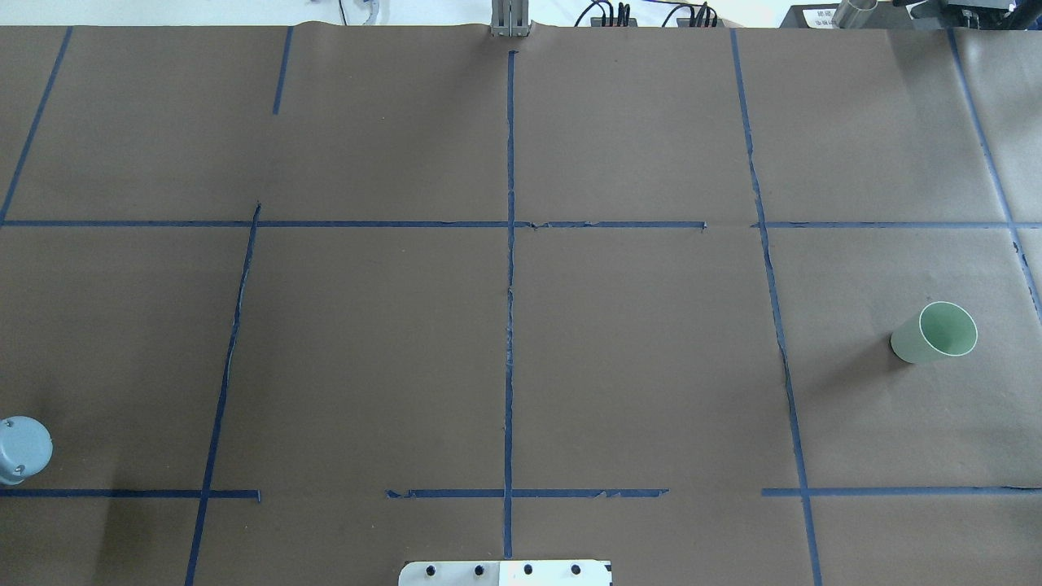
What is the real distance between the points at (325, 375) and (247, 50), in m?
0.632
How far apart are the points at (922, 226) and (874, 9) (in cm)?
47.4
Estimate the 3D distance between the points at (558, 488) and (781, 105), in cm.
74.7
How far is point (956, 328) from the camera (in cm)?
78.5
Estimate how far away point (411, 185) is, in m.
0.925
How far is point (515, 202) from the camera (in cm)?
91.3
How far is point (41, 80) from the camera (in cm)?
98.3
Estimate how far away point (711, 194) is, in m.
0.921
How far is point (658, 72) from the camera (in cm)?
100.9
